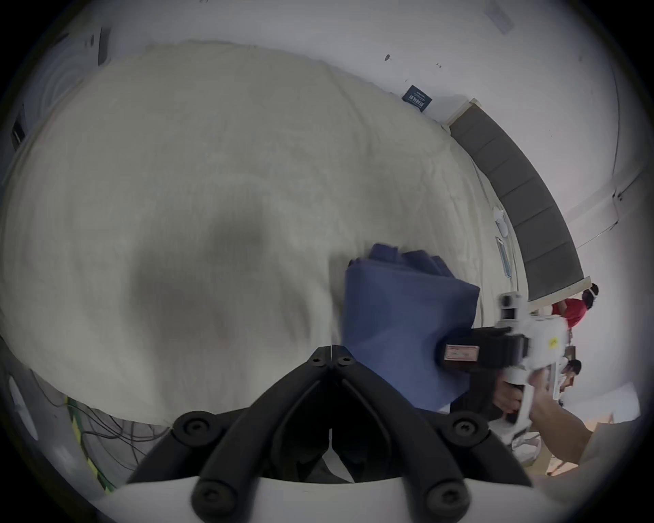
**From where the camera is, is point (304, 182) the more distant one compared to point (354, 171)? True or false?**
false

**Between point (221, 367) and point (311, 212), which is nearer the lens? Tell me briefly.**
Point (221, 367), it seems.

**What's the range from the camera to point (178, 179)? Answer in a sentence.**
That's 13.8 centimeters.

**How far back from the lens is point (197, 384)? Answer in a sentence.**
Its depth is about 10.7 centimeters.

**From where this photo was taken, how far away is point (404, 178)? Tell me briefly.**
Maybe 29.7 centimeters.

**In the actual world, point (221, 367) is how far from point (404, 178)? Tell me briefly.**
Roughly 35.8 centimeters in a straight line.

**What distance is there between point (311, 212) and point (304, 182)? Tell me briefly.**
Around 3.8 centimeters, point to point.

